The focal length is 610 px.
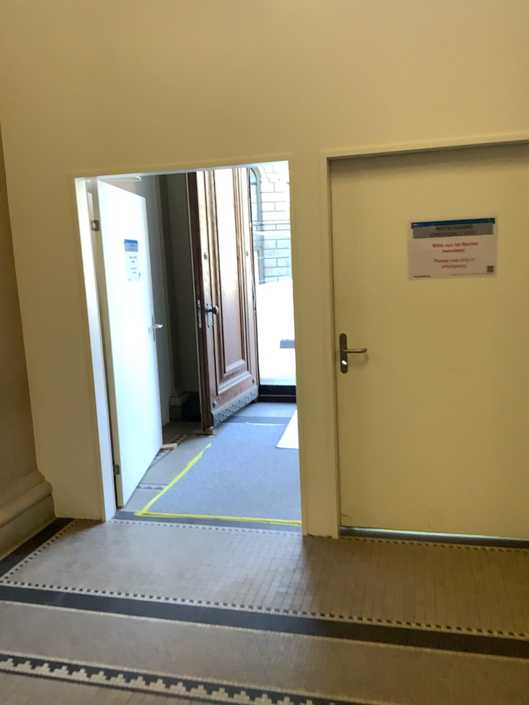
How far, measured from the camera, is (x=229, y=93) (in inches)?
122

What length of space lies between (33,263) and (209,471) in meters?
1.87

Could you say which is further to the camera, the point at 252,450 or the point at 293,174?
the point at 252,450

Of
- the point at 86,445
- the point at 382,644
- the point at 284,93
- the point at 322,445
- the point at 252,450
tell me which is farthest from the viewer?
the point at 252,450

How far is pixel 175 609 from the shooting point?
2728 millimetres

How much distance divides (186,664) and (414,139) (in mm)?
2485

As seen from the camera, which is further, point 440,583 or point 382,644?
point 440,583

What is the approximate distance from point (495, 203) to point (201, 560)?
2.30 metres

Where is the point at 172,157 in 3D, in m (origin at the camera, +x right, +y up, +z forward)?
(-0.49, 1.03, 3.23)

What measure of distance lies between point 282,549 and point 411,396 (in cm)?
105

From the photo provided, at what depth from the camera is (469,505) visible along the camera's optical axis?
128 inches

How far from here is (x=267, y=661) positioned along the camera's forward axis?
7.73 feet

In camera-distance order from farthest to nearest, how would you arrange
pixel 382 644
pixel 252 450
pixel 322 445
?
pixel 252 450 → pixel 322 445 → pixel 382 644

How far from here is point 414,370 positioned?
126 inches

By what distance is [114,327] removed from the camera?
3.79 m

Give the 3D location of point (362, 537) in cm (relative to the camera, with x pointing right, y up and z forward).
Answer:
(53, -101, 335)

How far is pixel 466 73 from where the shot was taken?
281cm

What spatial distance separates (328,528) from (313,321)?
115cm

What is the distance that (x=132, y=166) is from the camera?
329 centimetres

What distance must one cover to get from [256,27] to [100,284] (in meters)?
1.66

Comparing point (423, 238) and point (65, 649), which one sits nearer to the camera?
point (65, 649)

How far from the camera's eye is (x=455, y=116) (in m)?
2.85

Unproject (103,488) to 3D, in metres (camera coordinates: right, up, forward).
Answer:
(-0.97, -0.82, 3.69)
